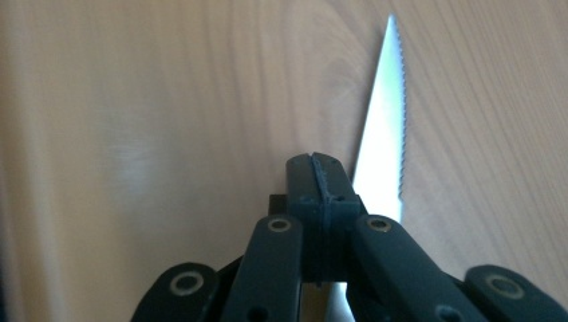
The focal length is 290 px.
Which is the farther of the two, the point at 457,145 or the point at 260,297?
the point at 457,145

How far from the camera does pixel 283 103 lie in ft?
0.406

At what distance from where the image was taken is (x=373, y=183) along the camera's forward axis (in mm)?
116

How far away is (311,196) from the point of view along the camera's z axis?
7.6 cm

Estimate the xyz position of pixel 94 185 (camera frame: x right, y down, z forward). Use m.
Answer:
(-0.083, 0.011, 0.126)

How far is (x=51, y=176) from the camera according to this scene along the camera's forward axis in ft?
0.421

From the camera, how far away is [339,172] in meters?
0.088

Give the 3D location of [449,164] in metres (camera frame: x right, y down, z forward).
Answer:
(0.066, 0.001, 0.115)

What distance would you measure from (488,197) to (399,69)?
0.203ft

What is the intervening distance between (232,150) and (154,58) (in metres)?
0.057

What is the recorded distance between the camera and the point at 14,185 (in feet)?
0.423

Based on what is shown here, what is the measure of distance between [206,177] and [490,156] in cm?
11.5

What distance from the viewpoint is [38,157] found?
130 mm

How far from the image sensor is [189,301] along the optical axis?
5.1 cm

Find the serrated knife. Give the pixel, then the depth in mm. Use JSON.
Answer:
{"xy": [387, 128], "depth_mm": 119}

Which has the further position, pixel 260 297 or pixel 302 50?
pixel 302 50

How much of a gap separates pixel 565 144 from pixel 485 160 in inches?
1.20
